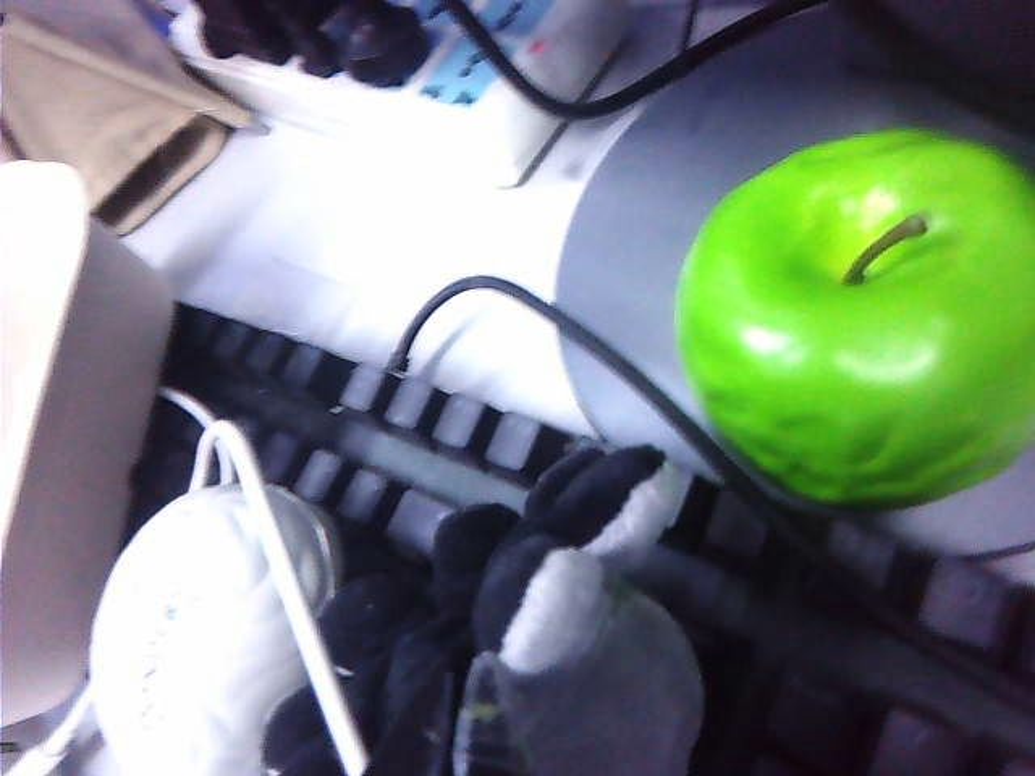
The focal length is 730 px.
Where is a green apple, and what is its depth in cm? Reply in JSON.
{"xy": [857, 291], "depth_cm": 13.7}
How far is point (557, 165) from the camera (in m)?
0.30
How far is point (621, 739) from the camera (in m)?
0.12
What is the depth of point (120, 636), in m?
0.16
